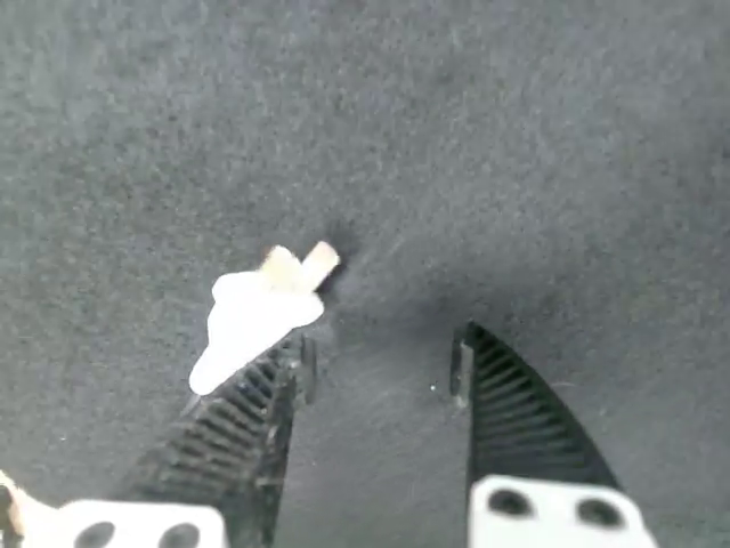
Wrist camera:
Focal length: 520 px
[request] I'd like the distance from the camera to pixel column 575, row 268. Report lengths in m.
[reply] 0.121
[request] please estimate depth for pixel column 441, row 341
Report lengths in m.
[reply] 0.136
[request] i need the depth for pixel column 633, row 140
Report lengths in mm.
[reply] 106
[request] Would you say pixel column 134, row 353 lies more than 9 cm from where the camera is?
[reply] Yes.
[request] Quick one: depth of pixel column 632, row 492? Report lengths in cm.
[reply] 15.4
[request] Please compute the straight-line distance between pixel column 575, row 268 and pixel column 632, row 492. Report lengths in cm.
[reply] 8.0
